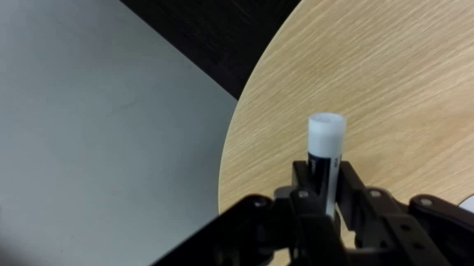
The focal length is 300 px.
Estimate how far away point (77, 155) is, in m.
0.502
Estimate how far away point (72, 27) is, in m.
0.708
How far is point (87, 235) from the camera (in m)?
0.429
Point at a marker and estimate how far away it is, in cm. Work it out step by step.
Pixel: (326, 122)
Endpoints: (308, 162), (339, 166)
Apparent span = sqrt((339 - 308)^2 + (166 - 162)^2) = 31 px
True span: about 1.6 cm
Distance = focal length * true span / apparent span = 300 * 1.6 / 31 = 15.5 cm
